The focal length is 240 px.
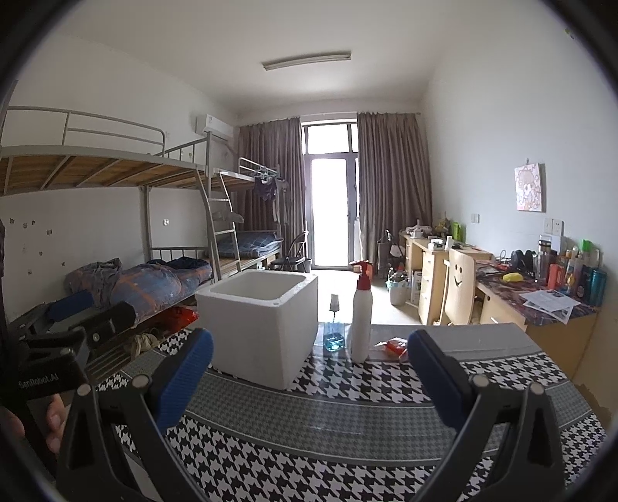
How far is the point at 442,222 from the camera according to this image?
8.413ft

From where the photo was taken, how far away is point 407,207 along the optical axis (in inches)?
135.37

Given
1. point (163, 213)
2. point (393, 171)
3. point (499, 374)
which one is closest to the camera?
point (499, 374)

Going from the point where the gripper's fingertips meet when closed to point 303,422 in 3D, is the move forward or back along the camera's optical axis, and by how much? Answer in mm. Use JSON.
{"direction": "forward", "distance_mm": 151}

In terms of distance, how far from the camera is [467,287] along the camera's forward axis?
0.94 m

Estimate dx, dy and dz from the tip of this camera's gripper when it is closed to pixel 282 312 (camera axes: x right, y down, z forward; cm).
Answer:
(-3.8, 3.3, 19.5)

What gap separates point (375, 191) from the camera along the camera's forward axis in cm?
350.2

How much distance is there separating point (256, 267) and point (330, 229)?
56.49 inches

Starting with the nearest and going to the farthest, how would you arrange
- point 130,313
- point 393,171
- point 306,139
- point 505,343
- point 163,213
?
point 130,313 → point 505,343 → point 163,213 → point 393,171 → point 306,139

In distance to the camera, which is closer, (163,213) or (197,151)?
(163,213)

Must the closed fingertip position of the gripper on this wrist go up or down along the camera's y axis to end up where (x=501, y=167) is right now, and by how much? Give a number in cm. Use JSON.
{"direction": "up", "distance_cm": 76.3}

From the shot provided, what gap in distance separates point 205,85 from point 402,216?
369.8 centimetres

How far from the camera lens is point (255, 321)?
32.8 centimetres

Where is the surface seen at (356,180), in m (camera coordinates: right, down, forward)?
(0.771, -1.360, 3.679)

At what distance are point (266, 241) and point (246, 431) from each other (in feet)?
11.04

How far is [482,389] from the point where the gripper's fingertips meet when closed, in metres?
0.09

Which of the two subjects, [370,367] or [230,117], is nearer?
[370,367]

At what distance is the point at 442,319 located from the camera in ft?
4.51

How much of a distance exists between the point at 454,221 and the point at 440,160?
3.103 feet

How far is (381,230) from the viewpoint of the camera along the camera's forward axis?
11.751ft

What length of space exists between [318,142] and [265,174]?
4.387ft

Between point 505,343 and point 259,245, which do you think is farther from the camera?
point 259,245

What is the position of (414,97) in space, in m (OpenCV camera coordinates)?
(1.765, -2.785, 2.976)

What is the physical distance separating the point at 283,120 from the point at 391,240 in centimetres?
272.1

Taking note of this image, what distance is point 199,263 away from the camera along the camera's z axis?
6.258 ft

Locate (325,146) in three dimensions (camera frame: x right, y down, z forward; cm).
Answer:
(26.8, -200.4, 370.2)

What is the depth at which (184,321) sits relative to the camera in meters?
1.71
